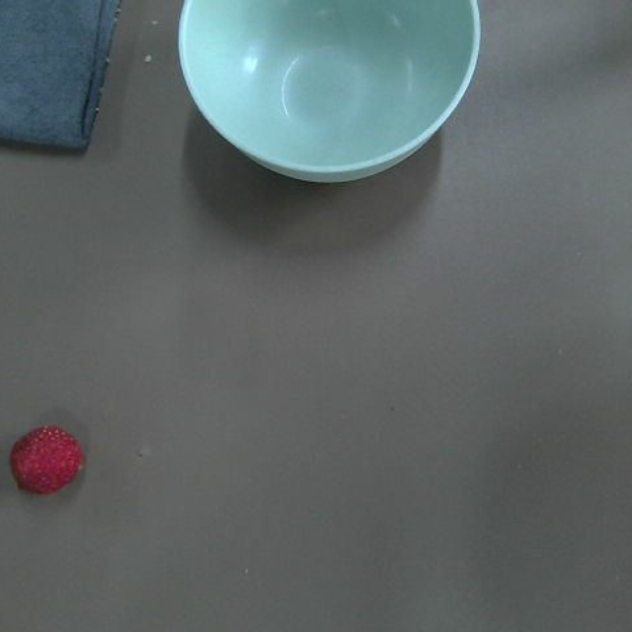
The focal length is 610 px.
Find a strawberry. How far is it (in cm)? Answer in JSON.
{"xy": [46, 457], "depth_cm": 27.6}
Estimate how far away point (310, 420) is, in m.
0.301
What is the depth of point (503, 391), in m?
0.299
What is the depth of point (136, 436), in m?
0.303
